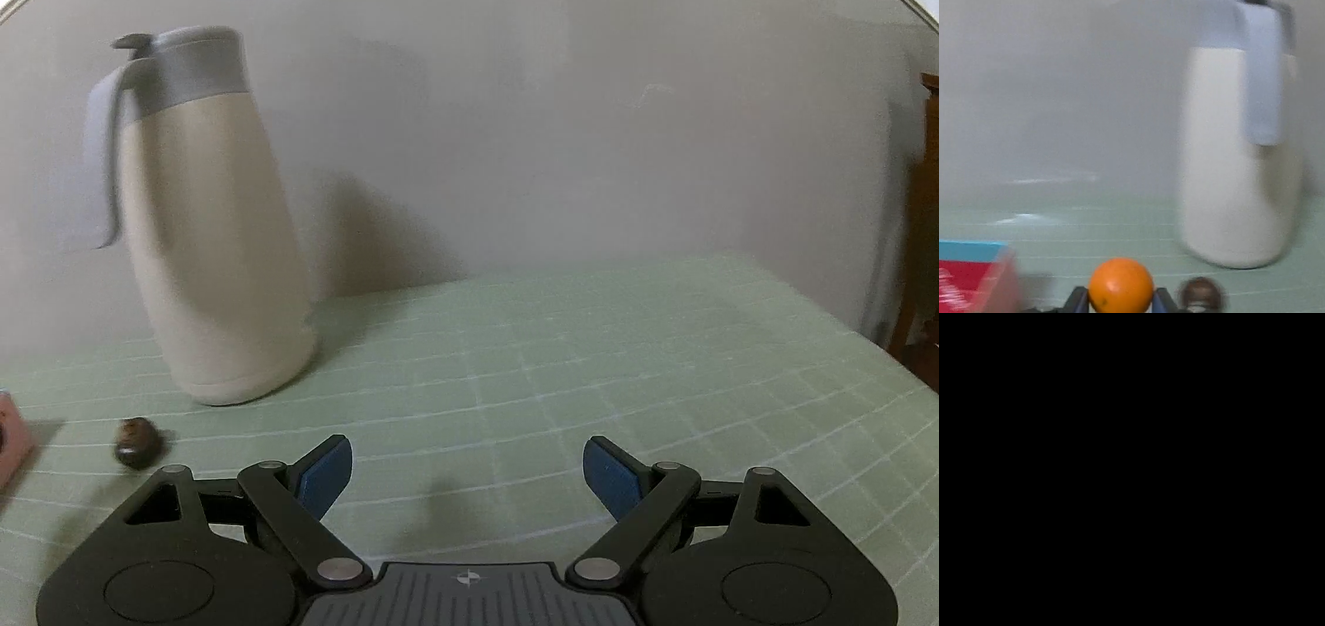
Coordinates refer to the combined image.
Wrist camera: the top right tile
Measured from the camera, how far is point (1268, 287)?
28.1cm

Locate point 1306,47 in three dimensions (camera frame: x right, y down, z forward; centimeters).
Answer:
(25.9, -17.4, 43.7)

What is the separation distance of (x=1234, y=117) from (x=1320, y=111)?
287 millimetres

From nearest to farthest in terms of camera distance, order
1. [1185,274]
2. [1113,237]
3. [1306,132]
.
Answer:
[1185,274]
[1113,237]
[1306,132]

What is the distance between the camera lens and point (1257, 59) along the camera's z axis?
0.724 ft

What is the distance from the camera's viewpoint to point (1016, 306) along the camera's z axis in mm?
255

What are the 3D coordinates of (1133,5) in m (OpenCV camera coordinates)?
(0.003, -0.213, 0.432)

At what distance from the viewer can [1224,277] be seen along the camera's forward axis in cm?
30.0

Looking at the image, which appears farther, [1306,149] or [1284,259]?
[1306,149]

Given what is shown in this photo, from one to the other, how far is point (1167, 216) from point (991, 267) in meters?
0.240

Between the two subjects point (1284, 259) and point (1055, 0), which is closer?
point (1284, 259)

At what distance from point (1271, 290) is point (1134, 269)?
0.202m

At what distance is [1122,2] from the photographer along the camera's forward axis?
1.414 feet

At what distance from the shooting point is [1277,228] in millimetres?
300

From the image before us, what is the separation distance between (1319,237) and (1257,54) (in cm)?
26.6

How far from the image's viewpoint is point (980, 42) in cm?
44.4

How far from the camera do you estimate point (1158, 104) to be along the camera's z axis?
1.539ft
